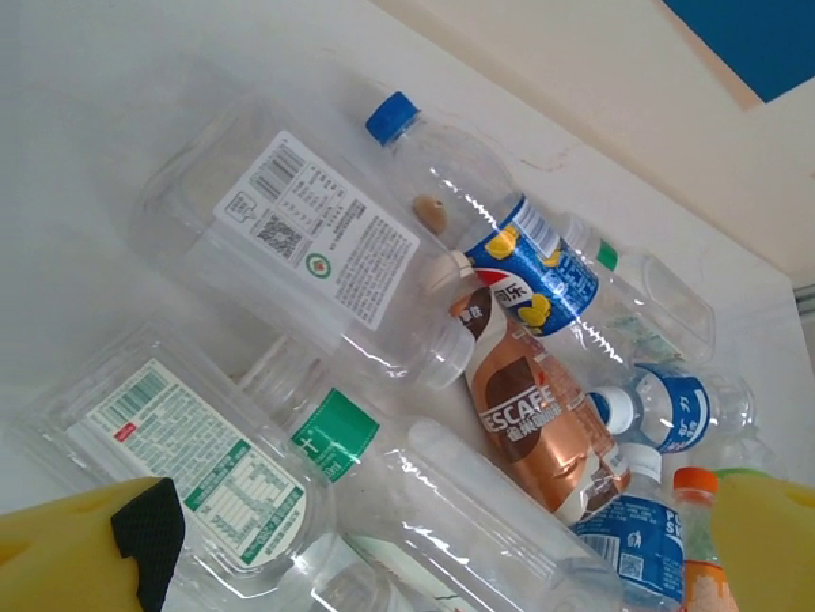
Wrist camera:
Which of the gripper's sides, left or right, faces away from the blue-capped bottle at column 523, row 269 from the wrist camera's view?
Answer:
Left
Sweeping your eyes across from the right edge, would the green-and-white label at column 178, row 454 be seen before or after the midpoint?
Answer:
After
If the gripper were directly over the green-and-white label at column 178, row 454 but should be over the brown-labelled bottle at column 523, row 429, which way should it shift to correct the error, right or left?
Answer:
Right
